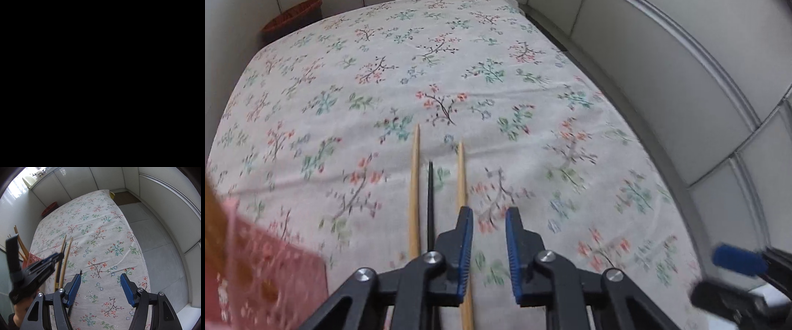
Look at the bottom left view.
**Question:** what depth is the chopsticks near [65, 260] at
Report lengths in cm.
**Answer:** 24.5cm.

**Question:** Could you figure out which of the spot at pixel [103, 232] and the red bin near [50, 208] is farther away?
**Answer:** The red bin near [50, 208].

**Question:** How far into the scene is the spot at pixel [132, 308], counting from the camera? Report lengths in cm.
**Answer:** 13.8cm.

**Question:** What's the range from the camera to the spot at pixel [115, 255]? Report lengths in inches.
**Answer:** 8.0in.

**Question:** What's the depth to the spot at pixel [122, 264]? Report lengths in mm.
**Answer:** 187mm.

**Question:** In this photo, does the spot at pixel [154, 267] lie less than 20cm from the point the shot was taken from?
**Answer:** No.

